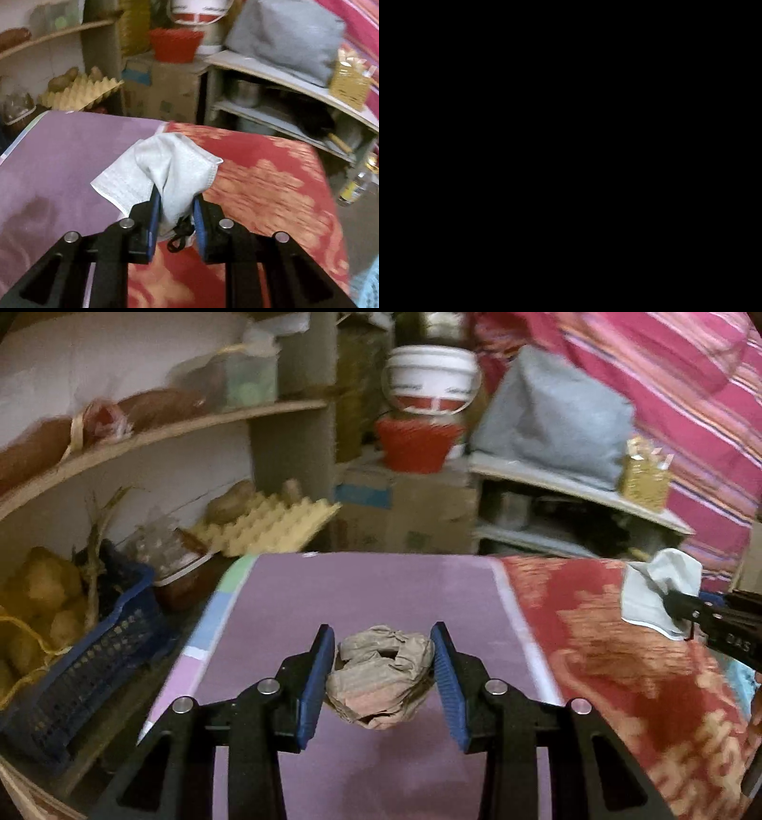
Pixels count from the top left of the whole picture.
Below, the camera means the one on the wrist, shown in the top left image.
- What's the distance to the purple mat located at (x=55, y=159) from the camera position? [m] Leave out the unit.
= 0.285
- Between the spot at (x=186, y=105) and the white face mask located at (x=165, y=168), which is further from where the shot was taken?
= spot at (x=186, y=105)
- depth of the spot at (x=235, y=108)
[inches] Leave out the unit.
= 29.4
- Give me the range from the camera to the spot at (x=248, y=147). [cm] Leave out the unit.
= 34.4
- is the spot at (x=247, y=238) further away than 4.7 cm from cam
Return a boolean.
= True
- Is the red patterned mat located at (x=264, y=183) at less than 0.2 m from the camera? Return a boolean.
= False
